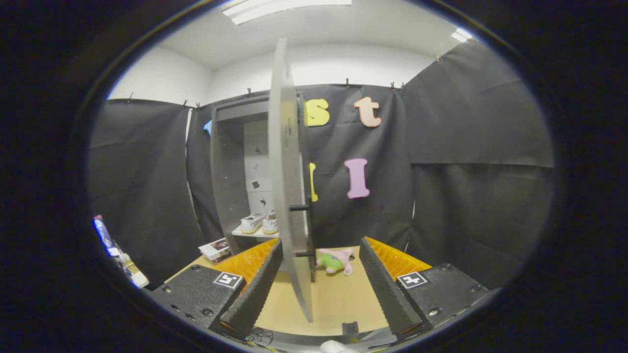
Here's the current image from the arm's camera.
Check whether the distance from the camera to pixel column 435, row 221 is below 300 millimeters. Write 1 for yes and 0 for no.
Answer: 0
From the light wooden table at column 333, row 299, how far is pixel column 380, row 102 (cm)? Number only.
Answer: 147.4
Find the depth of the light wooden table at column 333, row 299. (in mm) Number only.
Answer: 491
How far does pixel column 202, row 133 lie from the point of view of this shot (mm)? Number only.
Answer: 1143
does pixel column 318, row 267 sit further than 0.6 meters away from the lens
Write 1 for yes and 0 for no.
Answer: 1
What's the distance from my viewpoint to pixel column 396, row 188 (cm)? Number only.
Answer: 112.0
